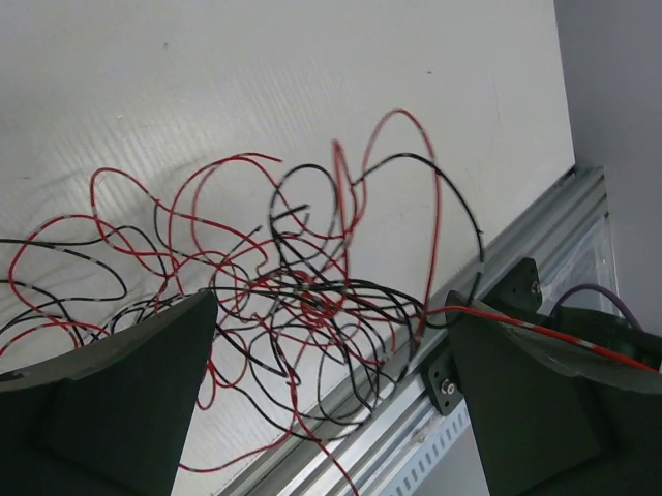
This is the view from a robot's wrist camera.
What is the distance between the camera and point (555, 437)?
around 7.3 centimetres
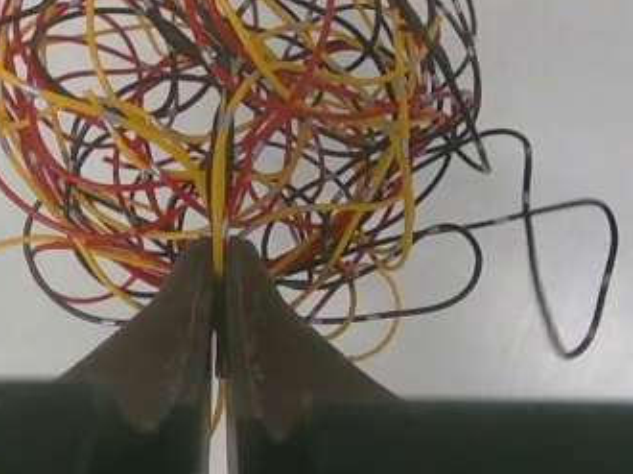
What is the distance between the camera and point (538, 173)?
around 33.1 centimetres
